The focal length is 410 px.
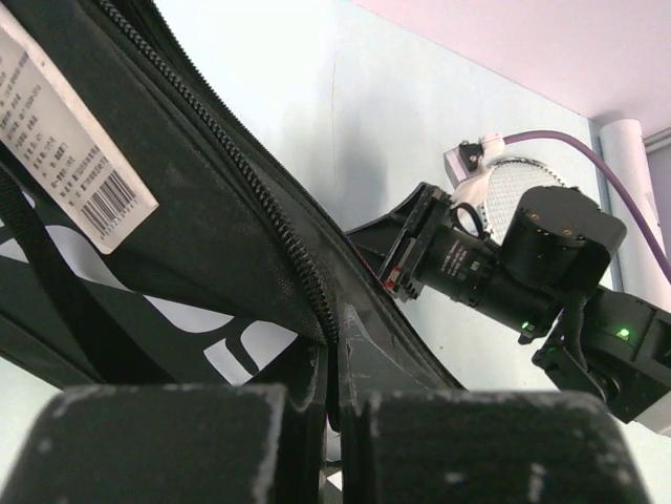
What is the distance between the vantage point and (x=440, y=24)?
0.58 m

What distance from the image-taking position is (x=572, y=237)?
0.25 m

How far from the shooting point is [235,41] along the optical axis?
0.44 m

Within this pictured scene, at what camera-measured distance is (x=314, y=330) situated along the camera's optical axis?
0.358ft

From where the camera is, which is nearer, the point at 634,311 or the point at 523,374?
the point at 634,311

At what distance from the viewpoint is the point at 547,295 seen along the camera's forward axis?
29.7 cm

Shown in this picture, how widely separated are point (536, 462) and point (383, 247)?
1.096 ft

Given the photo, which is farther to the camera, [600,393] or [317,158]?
[317,158]

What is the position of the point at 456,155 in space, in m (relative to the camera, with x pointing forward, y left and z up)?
(0.372, -0.111, 0.093)

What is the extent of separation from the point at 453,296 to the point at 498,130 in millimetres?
398

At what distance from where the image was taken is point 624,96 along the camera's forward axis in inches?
28.18

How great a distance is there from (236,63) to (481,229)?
0.31m

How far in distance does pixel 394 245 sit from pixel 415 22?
0.41 metres

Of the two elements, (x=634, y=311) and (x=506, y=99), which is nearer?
(x=634, y=311)

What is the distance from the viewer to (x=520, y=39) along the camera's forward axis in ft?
1.98

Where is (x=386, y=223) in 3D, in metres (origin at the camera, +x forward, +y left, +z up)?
(0.365, -0.045, 0.031)

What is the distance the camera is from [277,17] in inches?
18.77

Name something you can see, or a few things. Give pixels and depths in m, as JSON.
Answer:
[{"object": "racket", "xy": [512, 187], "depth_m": 0.607}]
